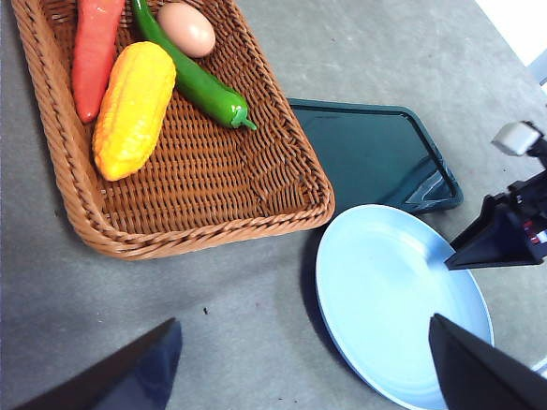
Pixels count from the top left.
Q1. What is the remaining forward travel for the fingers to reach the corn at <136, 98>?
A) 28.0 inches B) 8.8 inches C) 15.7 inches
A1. B

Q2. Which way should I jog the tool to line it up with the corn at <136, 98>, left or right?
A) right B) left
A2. B

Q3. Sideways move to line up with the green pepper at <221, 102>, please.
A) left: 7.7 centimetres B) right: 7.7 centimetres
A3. A

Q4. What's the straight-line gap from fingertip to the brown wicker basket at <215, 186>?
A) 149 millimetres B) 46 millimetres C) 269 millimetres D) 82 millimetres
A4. C

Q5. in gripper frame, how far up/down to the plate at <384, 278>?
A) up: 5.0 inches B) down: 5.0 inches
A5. B

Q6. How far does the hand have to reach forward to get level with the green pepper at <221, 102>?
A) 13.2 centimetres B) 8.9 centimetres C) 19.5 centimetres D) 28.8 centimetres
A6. D

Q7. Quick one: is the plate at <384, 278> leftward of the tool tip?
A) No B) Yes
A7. A

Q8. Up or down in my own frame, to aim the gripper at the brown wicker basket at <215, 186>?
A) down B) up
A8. A

